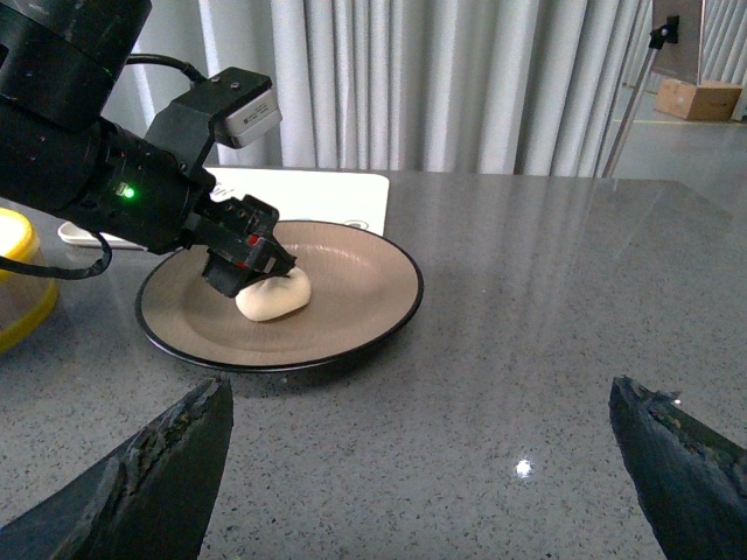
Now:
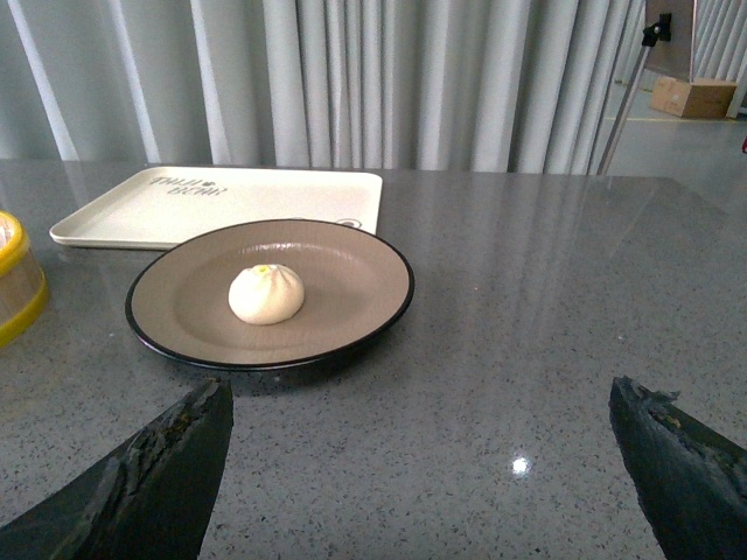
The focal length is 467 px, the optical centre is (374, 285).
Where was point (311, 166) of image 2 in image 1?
[317, 167]
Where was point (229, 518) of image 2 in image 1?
[239, 520]
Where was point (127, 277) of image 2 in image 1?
[136, 277]
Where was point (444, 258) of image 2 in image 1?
[451, 260]
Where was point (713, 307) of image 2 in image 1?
[722, 311]
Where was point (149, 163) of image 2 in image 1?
hidden
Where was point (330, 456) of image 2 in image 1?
[340, 459]
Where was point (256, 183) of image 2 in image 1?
[262, 184]
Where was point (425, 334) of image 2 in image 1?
[433, 336]
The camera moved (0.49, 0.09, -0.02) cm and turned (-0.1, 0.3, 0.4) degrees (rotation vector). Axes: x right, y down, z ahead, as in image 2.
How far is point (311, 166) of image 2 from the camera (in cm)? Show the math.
Same point in image 1: (317, 167)
Lens distortion: small
Corrected for the turn = (317, 167) rotated by (0.1, -0.3, -0.4) degrees = (314, 166)
Disparity in x = 314 - 311 = 3 px, too small to triangulate
Estimated depth ≈ 78.5 cm
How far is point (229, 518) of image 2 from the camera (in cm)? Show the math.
Same point in image 1: (239, 520)
Lens distortion: small
Corrected for the turn = (239, 520) rotated by (0.1, -0.3, -0.4) degrees = (238, 520)
Disparity in x = 238 - 229 = 9 px, too small to triangulate
Estimated depth ≈ 24.4 cm
